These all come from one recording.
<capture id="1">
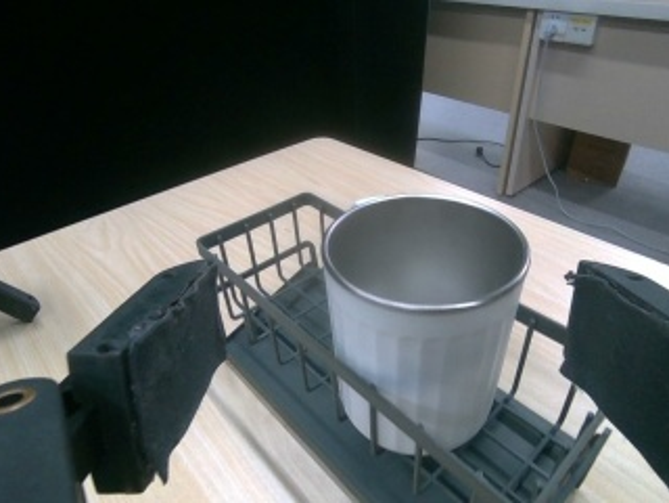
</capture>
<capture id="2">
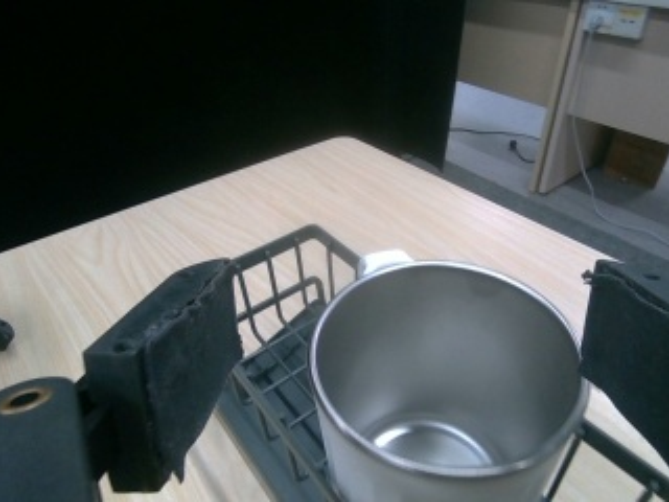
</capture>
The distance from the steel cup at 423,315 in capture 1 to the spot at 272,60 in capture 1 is forty-two inches.
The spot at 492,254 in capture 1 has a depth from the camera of eight inches.
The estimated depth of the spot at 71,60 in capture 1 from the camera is thirty-one inches.
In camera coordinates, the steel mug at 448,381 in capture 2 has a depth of eight inches.
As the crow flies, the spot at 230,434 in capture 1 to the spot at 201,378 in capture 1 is nine inches.
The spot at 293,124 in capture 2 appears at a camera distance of forty-four inches.
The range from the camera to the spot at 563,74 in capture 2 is fifty-seven inches.
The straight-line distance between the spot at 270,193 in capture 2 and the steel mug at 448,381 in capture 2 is fourteen inches.
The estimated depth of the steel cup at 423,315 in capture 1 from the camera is six inches.
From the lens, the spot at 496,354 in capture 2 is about seven inches away.
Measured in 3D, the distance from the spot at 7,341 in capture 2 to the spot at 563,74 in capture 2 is sixty-four inches.
